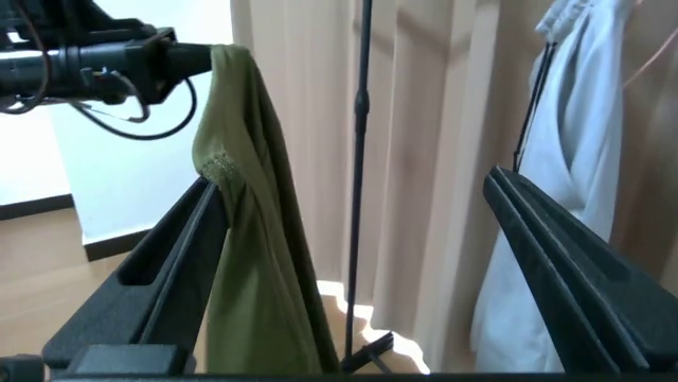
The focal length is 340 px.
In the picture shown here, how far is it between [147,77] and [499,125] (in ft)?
1.97

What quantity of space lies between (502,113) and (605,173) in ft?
1.37

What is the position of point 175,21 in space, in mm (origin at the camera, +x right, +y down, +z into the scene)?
(-705, -752, 1485)

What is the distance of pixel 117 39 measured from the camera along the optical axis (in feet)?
1.19

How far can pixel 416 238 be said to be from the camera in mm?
854

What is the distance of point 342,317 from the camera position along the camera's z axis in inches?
48.19

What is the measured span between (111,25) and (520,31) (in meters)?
0.63

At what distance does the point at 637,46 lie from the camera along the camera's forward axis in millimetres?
512

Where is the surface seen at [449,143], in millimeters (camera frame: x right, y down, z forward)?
(258, -110, 770)

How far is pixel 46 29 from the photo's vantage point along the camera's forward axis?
0.36 metres

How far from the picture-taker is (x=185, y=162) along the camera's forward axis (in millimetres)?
1686

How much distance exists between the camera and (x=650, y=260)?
566 millimetres

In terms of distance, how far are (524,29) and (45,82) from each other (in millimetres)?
714

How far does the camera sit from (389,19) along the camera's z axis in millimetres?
836

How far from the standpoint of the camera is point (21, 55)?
364 mm

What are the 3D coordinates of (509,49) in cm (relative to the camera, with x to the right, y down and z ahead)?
(31.6, -26.1, 61.4)
